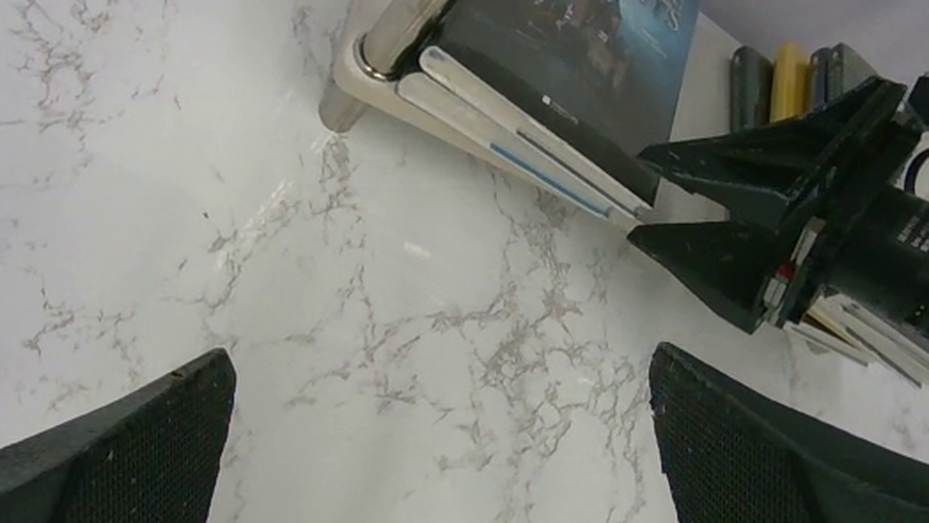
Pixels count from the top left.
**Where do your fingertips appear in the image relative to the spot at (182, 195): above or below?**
below

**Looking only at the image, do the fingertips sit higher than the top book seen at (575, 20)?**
no

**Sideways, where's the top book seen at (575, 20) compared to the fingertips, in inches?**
3.0 inches to the right

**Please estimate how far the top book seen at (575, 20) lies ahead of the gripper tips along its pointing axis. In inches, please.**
11.0 inches

